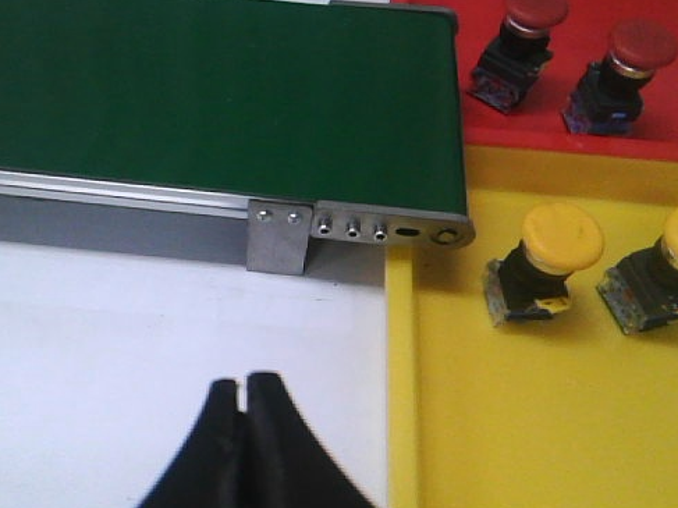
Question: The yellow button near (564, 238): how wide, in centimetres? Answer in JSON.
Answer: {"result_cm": 3.6}

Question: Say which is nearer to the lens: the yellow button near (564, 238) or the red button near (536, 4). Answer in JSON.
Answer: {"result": "yellow button"}

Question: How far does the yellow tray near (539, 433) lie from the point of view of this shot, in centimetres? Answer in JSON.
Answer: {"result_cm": 35.1}

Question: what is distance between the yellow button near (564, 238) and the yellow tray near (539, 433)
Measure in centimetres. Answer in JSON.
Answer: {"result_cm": 10.3}

